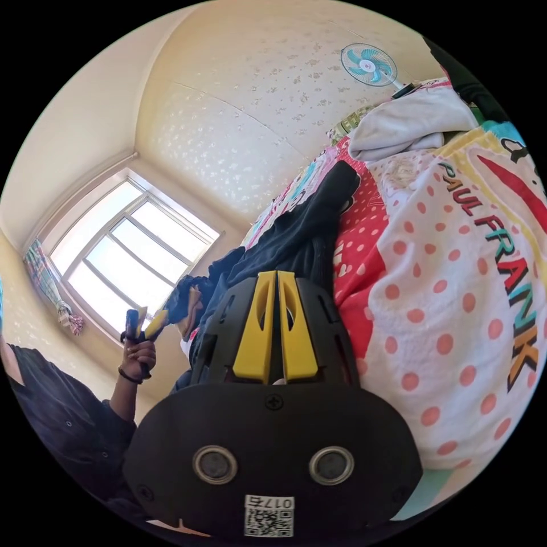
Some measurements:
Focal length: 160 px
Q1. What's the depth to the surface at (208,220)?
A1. 6.6 ft

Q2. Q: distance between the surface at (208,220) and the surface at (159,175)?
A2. 3.7 ft

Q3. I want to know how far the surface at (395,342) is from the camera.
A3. 0.2 ft

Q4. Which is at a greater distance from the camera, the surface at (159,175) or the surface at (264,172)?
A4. the surface at (159,175)

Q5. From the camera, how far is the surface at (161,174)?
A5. 5.7 ft

